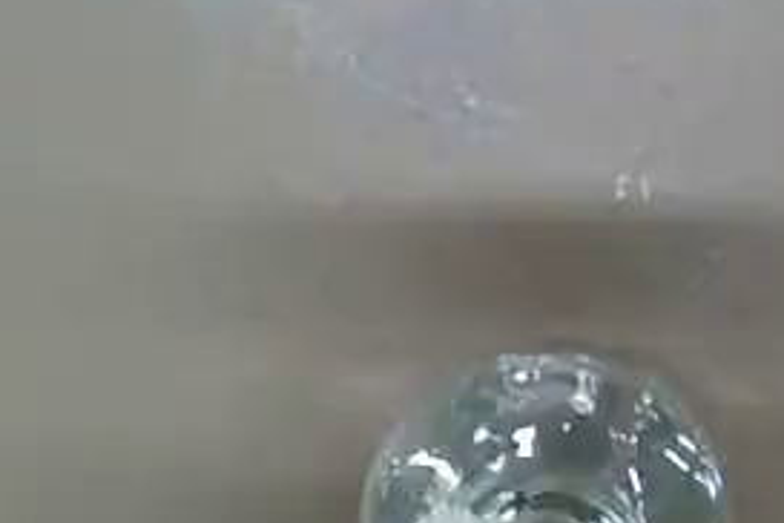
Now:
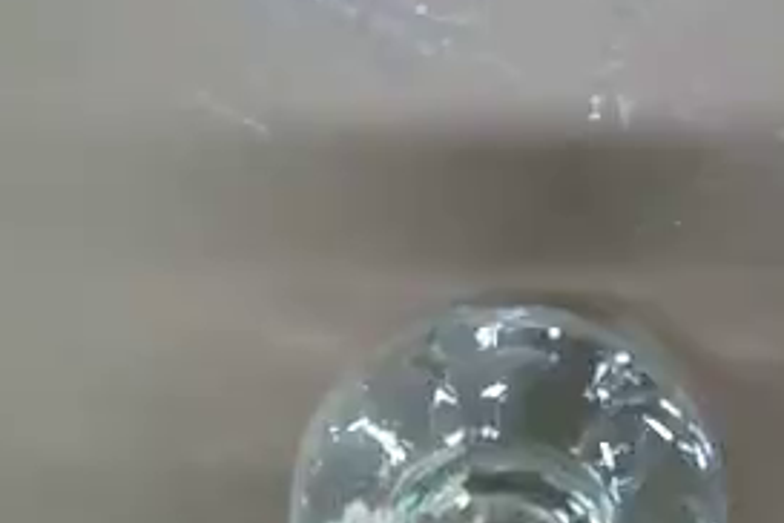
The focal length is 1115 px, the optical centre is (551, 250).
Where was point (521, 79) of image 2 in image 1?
[555, 163]
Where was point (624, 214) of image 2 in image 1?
[643, 280]
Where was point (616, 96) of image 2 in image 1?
[638, 177]
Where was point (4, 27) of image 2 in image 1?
[110, 114]
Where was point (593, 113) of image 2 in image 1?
[618, 192]
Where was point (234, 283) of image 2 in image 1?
[302, 337]
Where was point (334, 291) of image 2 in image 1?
[389, 345]
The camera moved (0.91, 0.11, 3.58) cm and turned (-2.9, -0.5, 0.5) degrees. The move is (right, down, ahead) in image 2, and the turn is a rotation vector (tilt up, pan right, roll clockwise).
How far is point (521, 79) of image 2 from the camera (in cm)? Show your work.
Same point in image 1: (555, 163)
Lens distortion: small
Corrected for the turn = (555, 163) rotated by (2.9, 0.5, -0.5) degrees = (564, 106)
Parallax in x = 564 - 521 = 43 px
Pixels from centre = 564 - 551 = 13 px
Depth = (focal length × move right - pixels from centre × move ahead) / parallax = (1115 × 0.91 - 13 × 3.58) / 43 = (1014.65 - 46.54) / 43 = 968.11 / 43 = 22.5 cm
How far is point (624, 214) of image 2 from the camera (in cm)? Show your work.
Same point in image 1: (643, 280)
Lens distortion: small
Corrected for the turn = (643, 280) rotated by (2.9, 0.5, -0.5) degrees = (653, 223)
Parallax in x = 653 - 624 = 29 px
Pixels from centre = 653 - 551 = 102 px
Depth = (focal length × move right - pixels from centre × move ahead) / parallax = (1115 × 0.91 - 102 × 3.58) / 29 = (1014.65 - 365.16) / 29 = 649.49 / 29 = 22.4 cm
